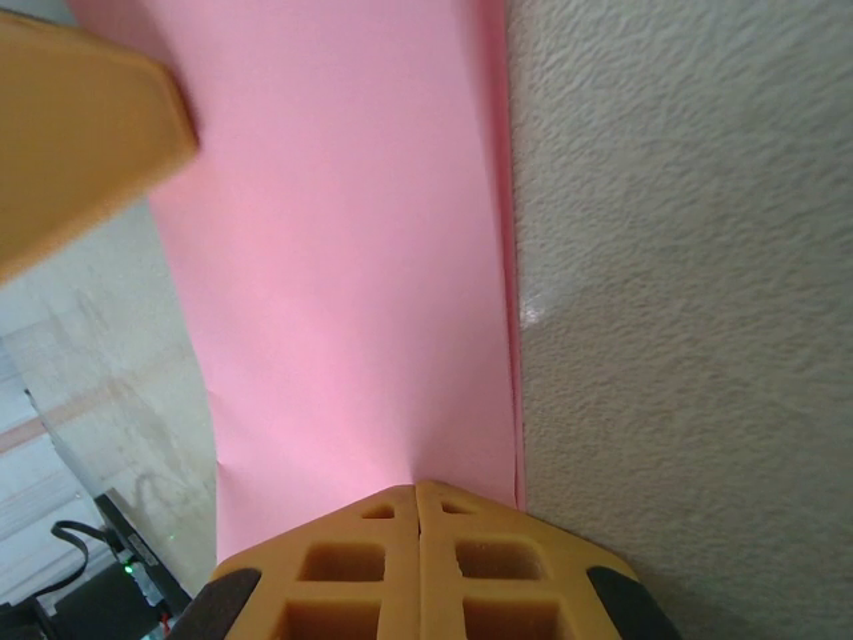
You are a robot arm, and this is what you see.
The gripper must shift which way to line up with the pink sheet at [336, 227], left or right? Left.
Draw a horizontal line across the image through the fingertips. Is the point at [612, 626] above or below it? Below.
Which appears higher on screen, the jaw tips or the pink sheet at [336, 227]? The pink sheet at [336, 227].
